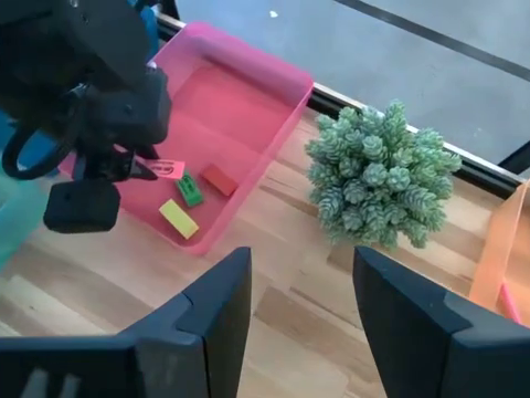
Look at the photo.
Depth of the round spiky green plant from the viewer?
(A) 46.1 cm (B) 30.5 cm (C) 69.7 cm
B
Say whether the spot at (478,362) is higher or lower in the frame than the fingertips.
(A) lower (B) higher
A
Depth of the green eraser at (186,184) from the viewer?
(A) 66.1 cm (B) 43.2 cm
B
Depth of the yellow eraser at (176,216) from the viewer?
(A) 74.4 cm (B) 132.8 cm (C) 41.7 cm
C
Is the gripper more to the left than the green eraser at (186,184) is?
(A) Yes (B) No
B
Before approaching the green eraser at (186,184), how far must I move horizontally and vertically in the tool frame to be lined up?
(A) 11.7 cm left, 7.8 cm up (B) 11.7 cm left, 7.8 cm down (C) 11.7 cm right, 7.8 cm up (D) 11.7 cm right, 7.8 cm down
B
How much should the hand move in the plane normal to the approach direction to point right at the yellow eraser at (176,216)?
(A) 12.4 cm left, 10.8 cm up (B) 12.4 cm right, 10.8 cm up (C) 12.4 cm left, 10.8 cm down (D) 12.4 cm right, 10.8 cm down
C
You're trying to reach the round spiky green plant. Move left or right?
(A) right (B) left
A
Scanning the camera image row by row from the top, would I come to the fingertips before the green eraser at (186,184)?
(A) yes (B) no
B
